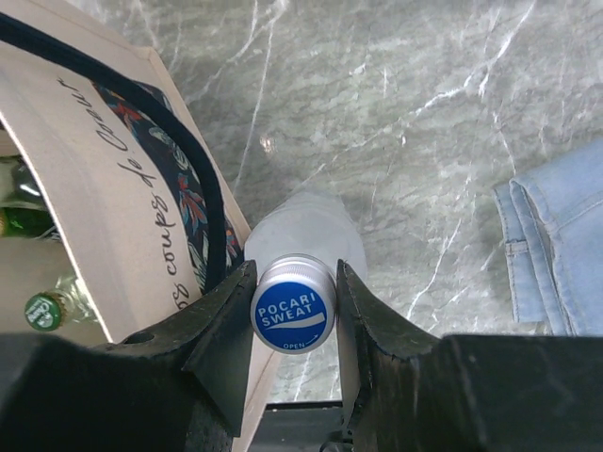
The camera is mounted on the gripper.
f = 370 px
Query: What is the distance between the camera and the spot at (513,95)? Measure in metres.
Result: 0.360m
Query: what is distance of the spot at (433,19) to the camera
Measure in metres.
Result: 0.359m
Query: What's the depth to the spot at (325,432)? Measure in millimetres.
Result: 422mm
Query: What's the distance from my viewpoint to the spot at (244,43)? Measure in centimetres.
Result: 37.9cm
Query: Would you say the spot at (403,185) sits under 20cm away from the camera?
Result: no
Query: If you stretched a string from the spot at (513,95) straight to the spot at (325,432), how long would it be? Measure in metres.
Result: 0.413m
